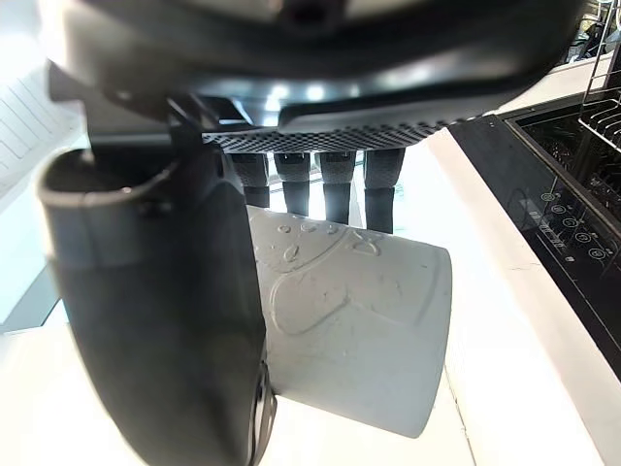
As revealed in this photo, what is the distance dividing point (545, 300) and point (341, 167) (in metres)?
0.267

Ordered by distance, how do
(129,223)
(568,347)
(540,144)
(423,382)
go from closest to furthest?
(129,223) → (423,382) → (568,347) → (540,144)

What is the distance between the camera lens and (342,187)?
14.6 cm

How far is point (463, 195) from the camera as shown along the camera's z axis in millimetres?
404

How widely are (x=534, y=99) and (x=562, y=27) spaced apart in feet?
2.185

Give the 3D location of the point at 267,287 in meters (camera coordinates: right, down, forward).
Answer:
(-0.015, 0.016, 0.092)

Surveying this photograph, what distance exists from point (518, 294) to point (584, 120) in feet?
1.316

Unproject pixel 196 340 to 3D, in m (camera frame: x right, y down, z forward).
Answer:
(-0.022, 0.019, 0.055)

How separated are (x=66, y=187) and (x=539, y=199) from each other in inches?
19.23

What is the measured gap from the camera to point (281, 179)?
0.144 m

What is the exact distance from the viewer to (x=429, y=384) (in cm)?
8.0

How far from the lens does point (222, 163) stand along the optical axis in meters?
0.060

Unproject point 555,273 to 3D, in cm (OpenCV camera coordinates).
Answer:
(26.1, 4.0, 31.6)

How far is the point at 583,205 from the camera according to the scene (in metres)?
0.371

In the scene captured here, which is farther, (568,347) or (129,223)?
(568,347)

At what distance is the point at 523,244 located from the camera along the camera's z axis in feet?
1.054

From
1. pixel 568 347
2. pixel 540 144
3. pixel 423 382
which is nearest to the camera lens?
pixel 423 382

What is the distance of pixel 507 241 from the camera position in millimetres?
333

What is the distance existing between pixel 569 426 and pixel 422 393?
262 millimetres

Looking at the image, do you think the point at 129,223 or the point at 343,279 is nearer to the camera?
the point at 129,223

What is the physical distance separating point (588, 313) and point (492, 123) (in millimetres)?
377

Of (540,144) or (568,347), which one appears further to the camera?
(540,144)

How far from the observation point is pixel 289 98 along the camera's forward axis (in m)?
0.055
